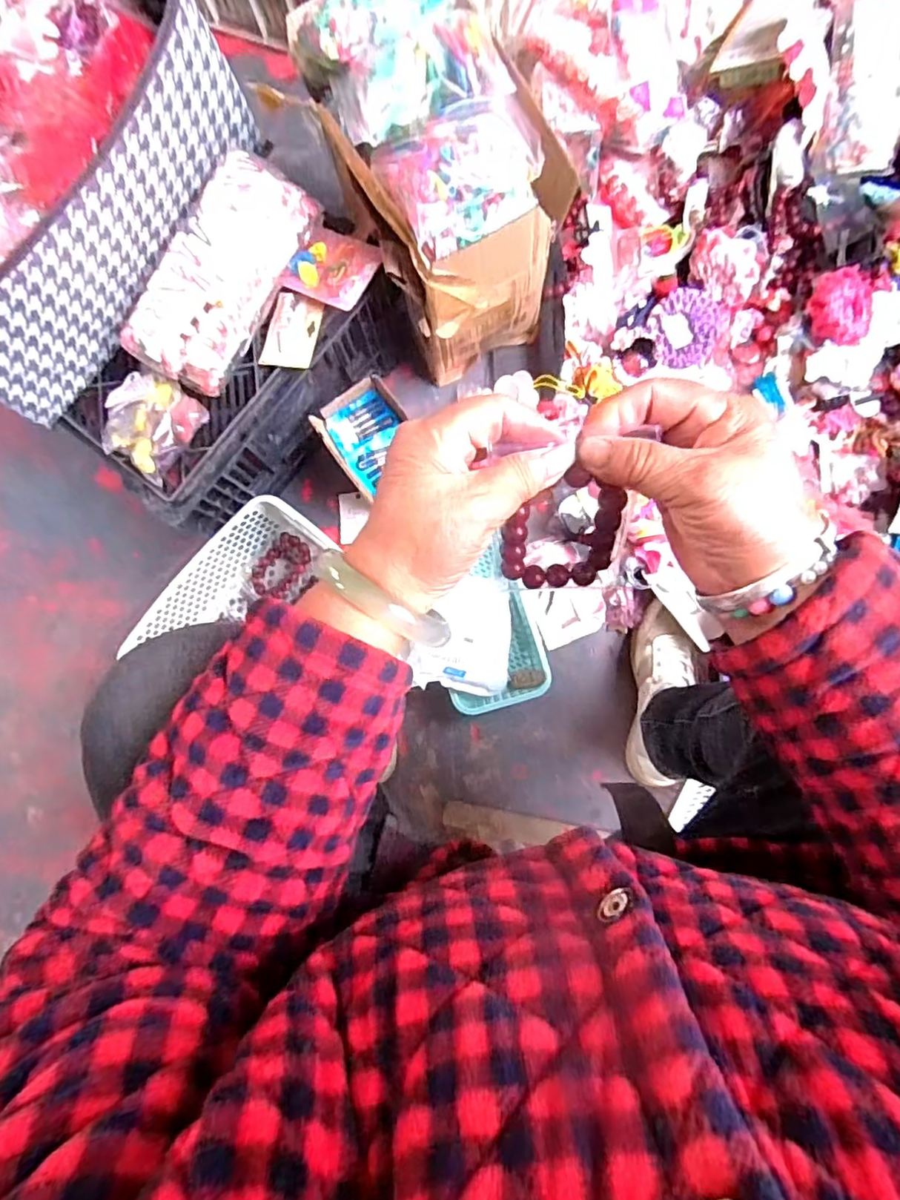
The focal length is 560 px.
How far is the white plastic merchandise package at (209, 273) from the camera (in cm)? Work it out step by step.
Edge pixels: (280, 171), (162, 375)
Actual size: about 24.0 cm
Size in pixels = sqrt((280 - 162)^2 + (375 - 171)^2) = 236 px
Distance = focal length * actual size / size in pixels = 560 * 24.0 / 236 = 56.9 cm
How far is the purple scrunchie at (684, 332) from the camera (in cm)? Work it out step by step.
Edge pixels: (684, 286), (684, 368)
Actual size: about 11.2 cm
Size in pixels = 368 - 286 = 82 px
Distance = focal length * actual size / size in pixels = 560 * 11.2 / 82 = 76.5 cm
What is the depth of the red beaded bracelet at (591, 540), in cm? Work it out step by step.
Edge pixels: (501, 533), (618, 533)
Actual size: about 6.4 cm
Size in pixels = 618 - 501 = 117 px
Distance = focal length * actual size / size in pixels = 560 * 6.4 / 117 = 30.6 cm
